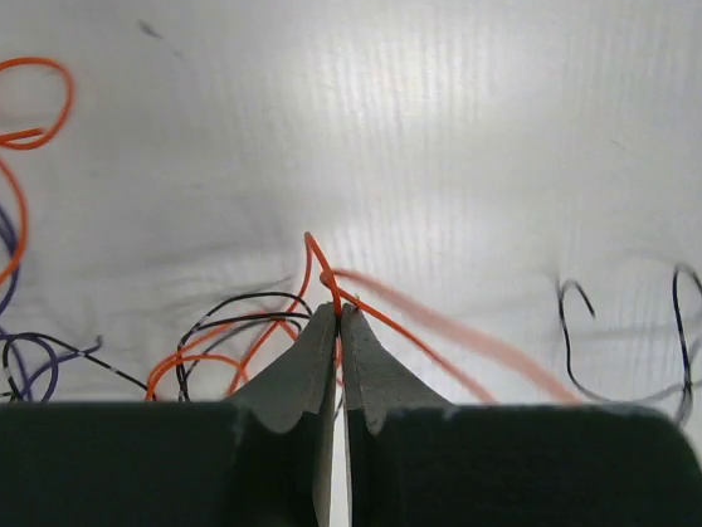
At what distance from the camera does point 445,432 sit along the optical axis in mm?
33

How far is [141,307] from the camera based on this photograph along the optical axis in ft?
0.607

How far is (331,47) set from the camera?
0.533ft

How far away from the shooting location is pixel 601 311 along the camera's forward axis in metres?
0.227

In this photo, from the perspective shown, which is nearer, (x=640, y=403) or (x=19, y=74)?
(x=19, y=74)

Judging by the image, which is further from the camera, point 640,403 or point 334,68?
point 640,403

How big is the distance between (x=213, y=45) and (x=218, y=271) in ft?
0.258

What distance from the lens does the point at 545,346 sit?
0.229 meters

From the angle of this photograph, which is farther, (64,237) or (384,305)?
(384,305)

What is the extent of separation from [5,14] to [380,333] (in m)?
0.168

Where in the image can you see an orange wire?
(313, 250)

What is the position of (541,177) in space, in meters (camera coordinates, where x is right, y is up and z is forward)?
(0.073, 0.033, 0.195)

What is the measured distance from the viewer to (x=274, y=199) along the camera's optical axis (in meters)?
0.179

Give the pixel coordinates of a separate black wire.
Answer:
(691,273)

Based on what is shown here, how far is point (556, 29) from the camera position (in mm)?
174

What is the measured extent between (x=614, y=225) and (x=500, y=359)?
75 millimetres

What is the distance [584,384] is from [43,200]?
24.5cm

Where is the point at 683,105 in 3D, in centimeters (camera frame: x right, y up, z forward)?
(13.0, 6.2, 19.4)

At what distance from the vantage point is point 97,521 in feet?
0.096
